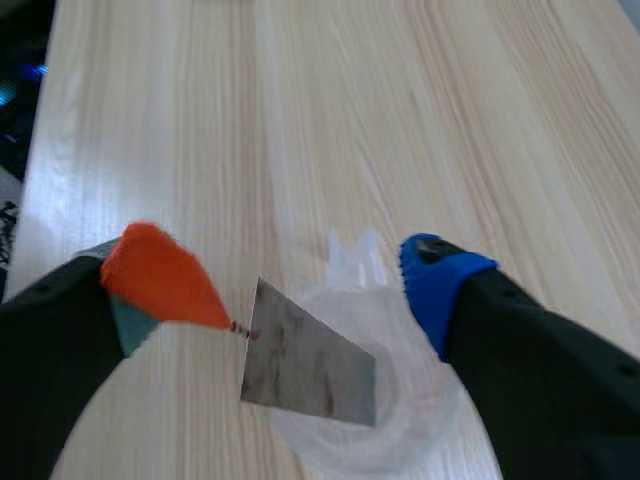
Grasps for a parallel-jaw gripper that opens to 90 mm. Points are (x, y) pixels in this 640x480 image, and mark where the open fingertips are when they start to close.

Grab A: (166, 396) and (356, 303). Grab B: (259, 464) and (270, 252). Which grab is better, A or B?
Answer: B

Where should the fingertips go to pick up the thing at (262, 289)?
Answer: [[261, 430], [297, 281]]

